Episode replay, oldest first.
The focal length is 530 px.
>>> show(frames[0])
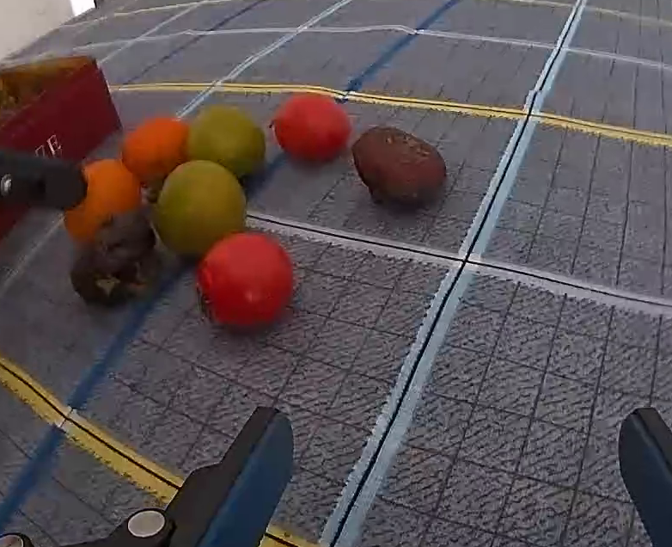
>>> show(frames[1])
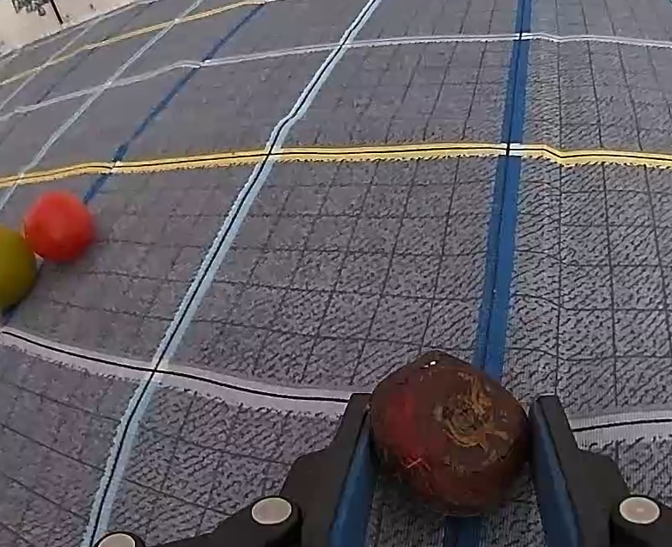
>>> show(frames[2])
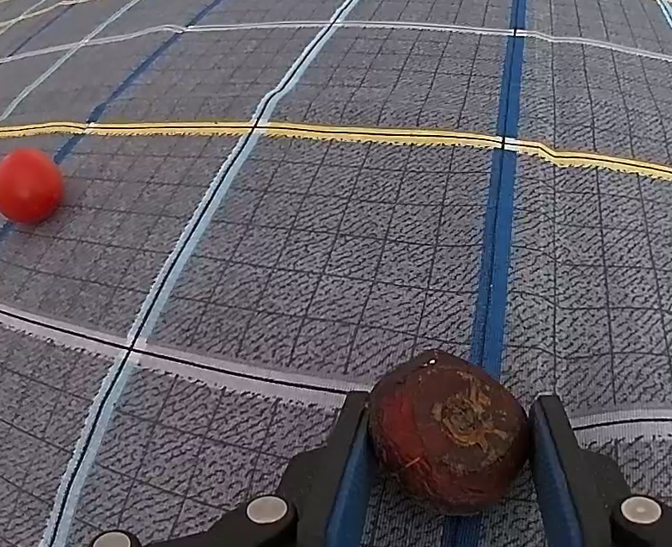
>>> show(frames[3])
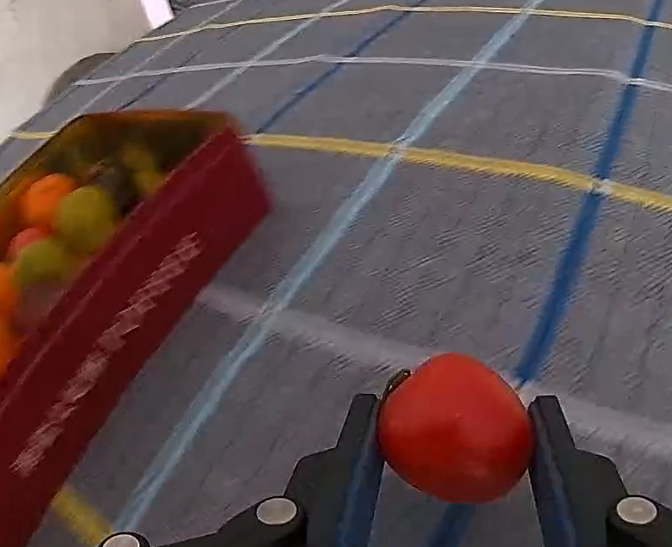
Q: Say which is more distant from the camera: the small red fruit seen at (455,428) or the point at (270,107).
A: point at (270,107)
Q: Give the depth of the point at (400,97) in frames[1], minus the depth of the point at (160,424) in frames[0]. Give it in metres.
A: 0.081
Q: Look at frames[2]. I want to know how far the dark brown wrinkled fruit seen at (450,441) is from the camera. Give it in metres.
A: 0.098
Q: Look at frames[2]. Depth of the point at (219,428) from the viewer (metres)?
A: 0.134
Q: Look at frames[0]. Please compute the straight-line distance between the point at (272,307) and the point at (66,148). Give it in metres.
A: 0.210
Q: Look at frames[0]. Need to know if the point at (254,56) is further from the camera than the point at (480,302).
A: Yes
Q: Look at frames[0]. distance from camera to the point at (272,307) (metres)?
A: 0.165
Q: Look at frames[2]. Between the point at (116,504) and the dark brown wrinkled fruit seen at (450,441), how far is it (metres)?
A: 0.090
